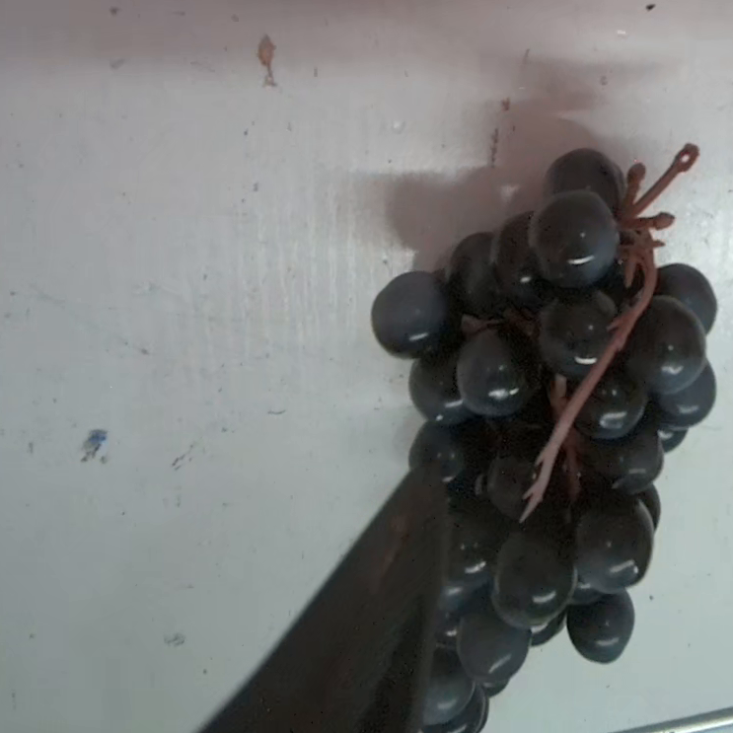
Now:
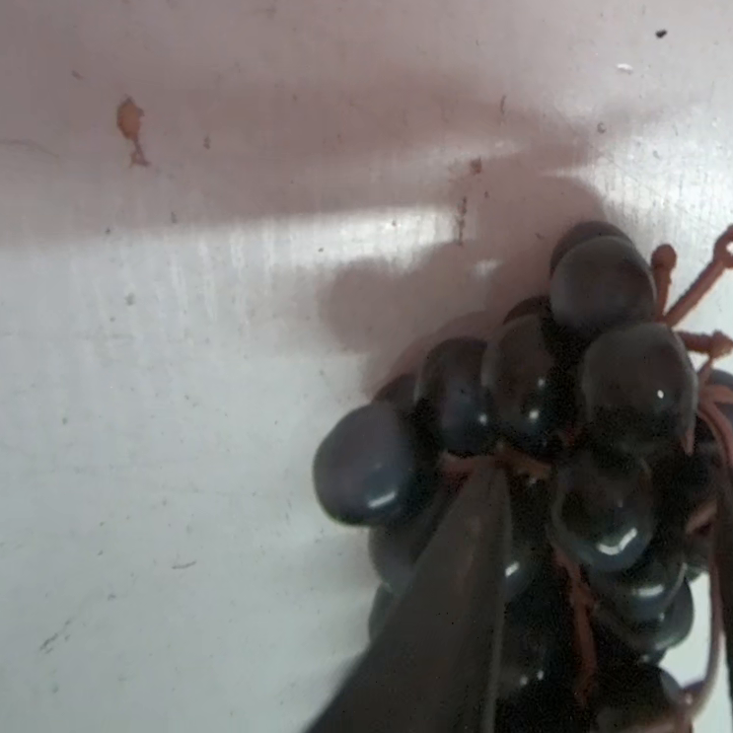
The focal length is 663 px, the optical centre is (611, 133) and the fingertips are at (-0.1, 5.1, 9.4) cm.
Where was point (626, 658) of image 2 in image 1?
[604, 484]
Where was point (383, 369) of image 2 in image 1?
[430, 262]
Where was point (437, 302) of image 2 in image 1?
[473, 214]
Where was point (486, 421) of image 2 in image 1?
[497, 291]
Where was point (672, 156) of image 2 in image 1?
[662, 108]
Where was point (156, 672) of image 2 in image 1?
[250, 504]
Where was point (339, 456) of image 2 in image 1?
[391, 300]
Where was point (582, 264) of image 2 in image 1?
[566, 166]
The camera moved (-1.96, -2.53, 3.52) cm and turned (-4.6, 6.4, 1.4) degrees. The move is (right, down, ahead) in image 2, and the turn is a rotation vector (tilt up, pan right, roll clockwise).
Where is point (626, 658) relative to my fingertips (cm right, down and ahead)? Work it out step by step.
Match in image 1: (604, 484)
Lens distortion: small
Without the rotation = (604, 484) rotated by (4.6, -6.4, -1.4) degrees = (539, 421)
Shift in y = 421 − 658 = -237 px
Pixels from centre = 421 − 133 = 288 px
Depth = (focal length × move down − pixels from centre × move ahead) / shift = (663 × (-2.53) − 288 × 3.52) / (-237) = (-1677.39 − 1013.76) / (-237) = -2691.15 / (-237) = 11.4 cm
Right of the camera ≈ 0.3 cm
Down from the camera ≈ 8.5 cm
From the fingertips = (right, down, depth) − fingertips = (0.3, 8.5, 11.4) − (-0.1, 5.1, 9.4) = (0.4, 3.4, 2.0) cm
Is that point where the fingertips would close? no
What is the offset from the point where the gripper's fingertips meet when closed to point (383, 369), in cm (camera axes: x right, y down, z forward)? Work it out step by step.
Match in image 1: (430, 262)
Lens distortion: small
Without the rotation = (430, 262) rotated by (4.6, -6.4, -1.4) degrees = (353, 217)
Shift in y = 217 − 369 = -152 px
Pixels from centre = 217 − 133 = 84 px
Depth = (focal length × move down − pixels from centre × move ahead) / shift = (663 × (-2.53) − 84 × 3.52) / (-152) = (-1677.39 − 295.68) / (-152) = -1973.07 / (-152) = 13.0 cm
Right of the camera ≈ -4.5 cm
Down from the camera ≈ 4.3 cm
From the fingertips = (right, down, depth) − fingertips = (-4.5, 4.3, 13.0) − (-0.1, 5.1, 9.4) = (-4.4, -0.8, 3.6) cm
Is that point where the fingertips would close? no
